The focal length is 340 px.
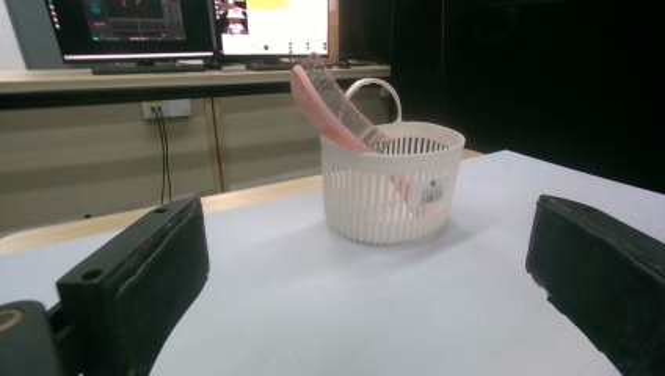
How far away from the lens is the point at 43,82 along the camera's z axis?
105.4 cm

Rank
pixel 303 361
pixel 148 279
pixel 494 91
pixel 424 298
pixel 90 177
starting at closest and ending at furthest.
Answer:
pixel 148 279, pixel 303 361, pixel 424 298, pixel 90 177, pixel 494 91

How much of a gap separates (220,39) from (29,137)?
2.887 ft

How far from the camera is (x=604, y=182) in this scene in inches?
20.51

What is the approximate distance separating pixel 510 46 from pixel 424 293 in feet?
4.518

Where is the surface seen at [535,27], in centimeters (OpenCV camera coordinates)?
(73.6, -58.5, 122.7)

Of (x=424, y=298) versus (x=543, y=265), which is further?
(x=424, y=298)

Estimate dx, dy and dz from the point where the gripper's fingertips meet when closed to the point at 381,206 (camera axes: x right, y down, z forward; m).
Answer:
(0.038, 0.010, 0.218)

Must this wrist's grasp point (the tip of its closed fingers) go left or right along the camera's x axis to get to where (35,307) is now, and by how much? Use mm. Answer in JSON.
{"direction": "left", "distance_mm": 58}

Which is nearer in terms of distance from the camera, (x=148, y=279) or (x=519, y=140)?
(x=148, y=279)

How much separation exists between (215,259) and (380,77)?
124.0 centimetres

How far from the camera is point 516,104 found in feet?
4.347

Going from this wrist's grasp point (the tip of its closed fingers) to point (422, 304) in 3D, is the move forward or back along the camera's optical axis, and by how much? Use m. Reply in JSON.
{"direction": "forward", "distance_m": 0.164}

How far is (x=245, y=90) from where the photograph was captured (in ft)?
3.570

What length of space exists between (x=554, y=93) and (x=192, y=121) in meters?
1.360

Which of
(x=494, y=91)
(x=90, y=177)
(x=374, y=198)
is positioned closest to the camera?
(x=374, y=198)

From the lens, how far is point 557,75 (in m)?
1.162

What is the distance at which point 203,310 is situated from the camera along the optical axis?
0.876 feet

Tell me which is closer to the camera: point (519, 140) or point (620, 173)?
point (620, 173)

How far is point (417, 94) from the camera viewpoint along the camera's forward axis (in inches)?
59.23

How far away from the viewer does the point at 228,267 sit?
318 millimetres

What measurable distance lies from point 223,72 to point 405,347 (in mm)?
1470

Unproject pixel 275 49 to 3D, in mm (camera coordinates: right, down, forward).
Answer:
(-300, -721, 1762)

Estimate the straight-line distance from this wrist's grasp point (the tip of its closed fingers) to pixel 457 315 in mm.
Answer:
199

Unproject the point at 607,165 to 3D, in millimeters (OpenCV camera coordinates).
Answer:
(837, -70, 1029)

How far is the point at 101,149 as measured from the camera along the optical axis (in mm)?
1249

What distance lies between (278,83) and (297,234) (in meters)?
0.875
